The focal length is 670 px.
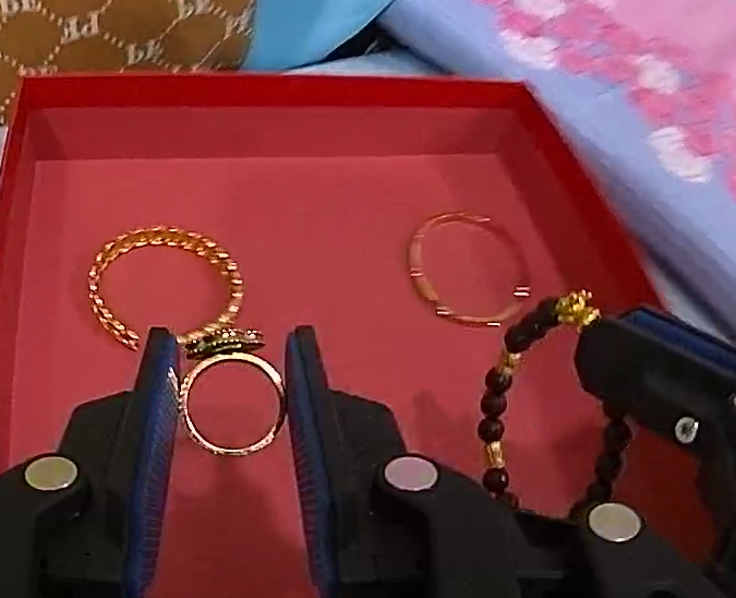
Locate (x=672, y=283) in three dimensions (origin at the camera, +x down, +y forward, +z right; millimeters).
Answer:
(-2, 320, 157)

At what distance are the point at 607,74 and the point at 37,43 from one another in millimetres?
304

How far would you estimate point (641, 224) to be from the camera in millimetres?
318

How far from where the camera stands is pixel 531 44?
358 mm

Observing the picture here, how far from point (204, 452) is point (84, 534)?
151 millimetres

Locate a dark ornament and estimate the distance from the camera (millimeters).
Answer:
(231, 404), 234 millimeters

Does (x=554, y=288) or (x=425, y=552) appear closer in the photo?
(x=425, y=552)

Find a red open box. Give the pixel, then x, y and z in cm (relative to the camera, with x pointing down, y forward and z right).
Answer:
(0,292), at (0.2, 20.2, -12.2)

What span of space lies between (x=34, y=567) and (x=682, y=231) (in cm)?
31.0

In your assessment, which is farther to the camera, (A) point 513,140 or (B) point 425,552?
(A) point 513,140

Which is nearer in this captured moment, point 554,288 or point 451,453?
point 451,453

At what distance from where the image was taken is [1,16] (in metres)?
0.23

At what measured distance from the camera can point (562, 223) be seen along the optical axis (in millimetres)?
302

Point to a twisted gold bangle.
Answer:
(166, 292)

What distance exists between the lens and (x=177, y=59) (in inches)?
11.37

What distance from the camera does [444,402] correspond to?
0.26m

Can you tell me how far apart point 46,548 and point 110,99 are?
0.23m

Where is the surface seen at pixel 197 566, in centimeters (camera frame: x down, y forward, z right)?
(8.7, 19.7, -4.9)

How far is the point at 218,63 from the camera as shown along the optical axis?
0.31 meters

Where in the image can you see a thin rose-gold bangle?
(469, 273)

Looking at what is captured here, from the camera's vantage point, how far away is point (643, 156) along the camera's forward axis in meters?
0.32
